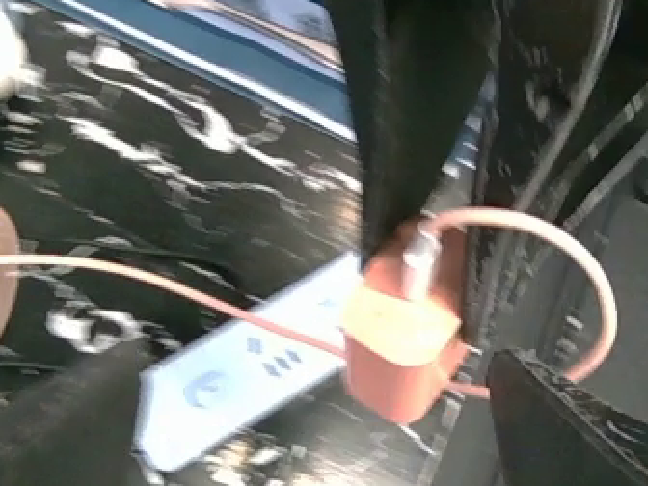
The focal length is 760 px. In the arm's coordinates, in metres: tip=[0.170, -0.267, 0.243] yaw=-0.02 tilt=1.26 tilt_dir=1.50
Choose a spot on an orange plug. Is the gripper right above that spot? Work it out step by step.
Orange plug: pixel (407, 348)
Where the gripper would land: (245, 484)
Offset right in the picture ≈ 0.027 m
Offset up in the picture ≈ 0.012 m
Picture right, in the arm's axes = (cos(yaw), sin(yaw)) = (cos(-0.02), sin(-0.02)) = (1.000, -0.020)
Picture up, in the arm's axes = (-sin(yaw), cos(yaw)) = (0.020, 1.000)
Move = offset right · picture right + offset up · picture up = 0.027 · (1.000, -0.020) + 0.012 · (0.020, 1.000) = (0.027, 0.011) m
Target = tip + move = (0.170, -0.267) + (0.027, 0.011) = (0.197, -0.256) m
Distance to move = √(0.027² + 0.011²) = 0.029 m
Lined up (within 0.02 m)? 0.029 ≥ 0.02, so no
